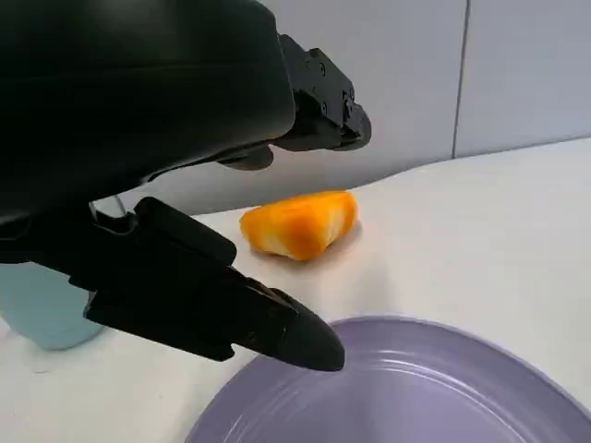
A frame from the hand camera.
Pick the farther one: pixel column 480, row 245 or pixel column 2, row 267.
pixel column 480, row 245
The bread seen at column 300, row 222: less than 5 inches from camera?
no
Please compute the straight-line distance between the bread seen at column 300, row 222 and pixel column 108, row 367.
6.9 inches
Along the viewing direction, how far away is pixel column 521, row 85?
14.8 inches
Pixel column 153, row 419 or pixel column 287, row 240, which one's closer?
pixel column 153, row 419
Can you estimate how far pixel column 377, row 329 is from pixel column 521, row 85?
12.6 inches
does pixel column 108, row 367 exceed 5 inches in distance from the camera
yes
